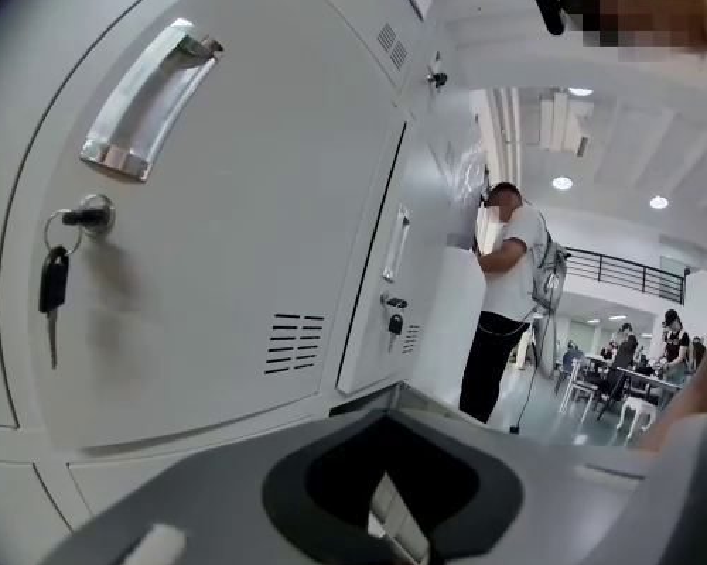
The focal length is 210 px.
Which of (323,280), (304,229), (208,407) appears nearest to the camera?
(208,407)

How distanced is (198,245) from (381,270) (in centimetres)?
20.8

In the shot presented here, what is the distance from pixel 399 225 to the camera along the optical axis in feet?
0.982

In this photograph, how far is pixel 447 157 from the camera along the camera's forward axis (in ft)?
1.466

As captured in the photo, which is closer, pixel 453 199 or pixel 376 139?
pixel 376 139

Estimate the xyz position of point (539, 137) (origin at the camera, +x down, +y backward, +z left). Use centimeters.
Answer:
(-344.8, -328.2, -395.3)

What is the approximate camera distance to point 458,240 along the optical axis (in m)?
0.683

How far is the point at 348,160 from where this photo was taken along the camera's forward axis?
0.223 meters

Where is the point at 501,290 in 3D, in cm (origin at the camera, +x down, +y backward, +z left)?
(2.4, -90.8, -73.0)

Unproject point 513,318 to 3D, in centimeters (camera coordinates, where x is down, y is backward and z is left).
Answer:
(16.7, -87.8, -80.2)

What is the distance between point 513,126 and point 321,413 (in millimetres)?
5458

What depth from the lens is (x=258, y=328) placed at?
17.4cm

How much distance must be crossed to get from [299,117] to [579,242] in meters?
7.360

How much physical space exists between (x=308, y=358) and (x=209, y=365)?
0.107 m

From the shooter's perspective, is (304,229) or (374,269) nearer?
(304,229)

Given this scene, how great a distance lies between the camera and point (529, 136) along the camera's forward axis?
11.155 feet

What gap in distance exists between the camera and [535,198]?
4.822 meters

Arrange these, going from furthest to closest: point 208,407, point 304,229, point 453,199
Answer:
1. point 453,199
2. point 304,229
3. point 208,407

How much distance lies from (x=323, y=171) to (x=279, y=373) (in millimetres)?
200

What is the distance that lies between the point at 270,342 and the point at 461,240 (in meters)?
0.752

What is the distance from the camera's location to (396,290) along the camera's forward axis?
1.086 ft

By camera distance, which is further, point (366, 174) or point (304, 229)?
point (366, 174)

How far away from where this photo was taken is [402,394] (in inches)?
17.77
